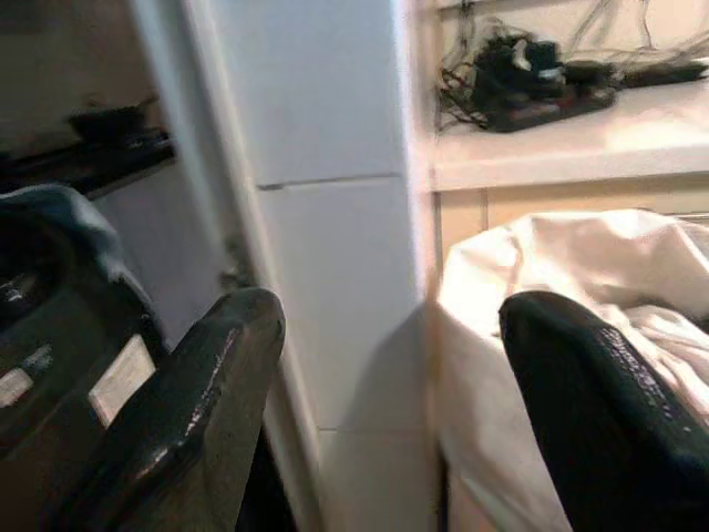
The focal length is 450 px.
Guess how far the point at (x=382, y=398) is from the lens. No need to be exact. Say it as you would aloud.
Answer: Four hundred thirty-eight millimetres.
Could you check which is nearer to the camera, the point at (x=413, y=350) or the point at (x=29, y=340)?
Answer: The point at (x=29, y=340).
Order the point at (x=8, y=259) and the point at (x=196, y=121) by distance to the camera: which is closest?
Answer: The point at (x=8, y=259).
